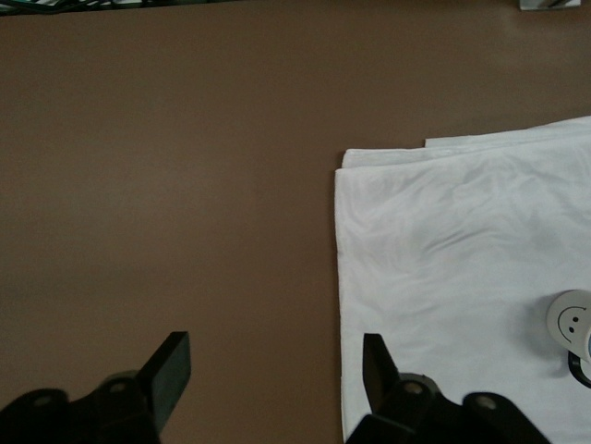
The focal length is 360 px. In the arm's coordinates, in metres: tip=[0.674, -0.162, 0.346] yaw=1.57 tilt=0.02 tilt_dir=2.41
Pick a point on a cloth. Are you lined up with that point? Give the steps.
Cloth: pixel (463, 238)
Where the gripper would land: (288, 252)
Error right in the picture ≈ 0.250 m
Error up in the picture ≈ 0.014 m
Picture right, in the arm's axes = (cos(yaw), sin(yaw)) = (cos(1.57), sin(1.57)) = (0.001, 1.000)
Picture up, in the arm's axes = (-sin(yaw), cos(yaw)) = (-1.000, 0.001)
Move = error right × picture right + error up × picture up = 0.250 × (0.001, 1.000) + 0.014 × (-1.000, 0.001) = (-0.014, 0.250) m
Goal = tip + move = (0.674, -0.162) + (-0.014, 0.250) = (0.660, 0.088) m
Length of the move = √((-0.014)² + 0.250²) = 0.250 m
Lined up (within 0.02 m)? 0.250 ≥ 0.02, so no
